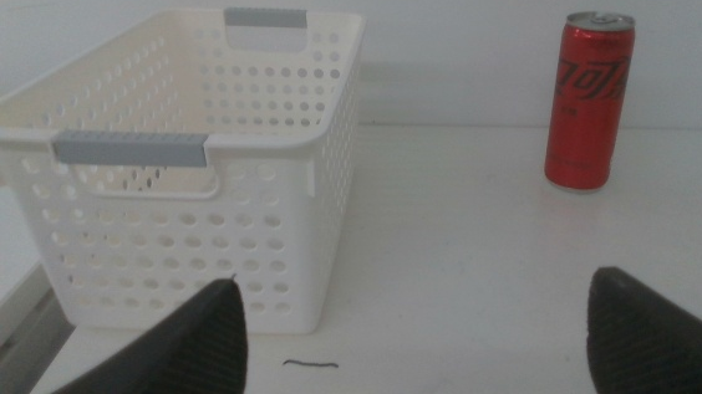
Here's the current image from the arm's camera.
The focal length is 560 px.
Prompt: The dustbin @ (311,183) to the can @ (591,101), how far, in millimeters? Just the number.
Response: 268

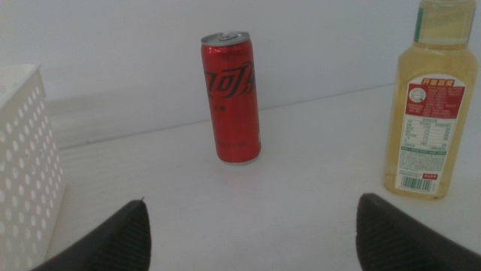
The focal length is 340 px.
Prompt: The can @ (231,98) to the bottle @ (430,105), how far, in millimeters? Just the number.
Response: 186

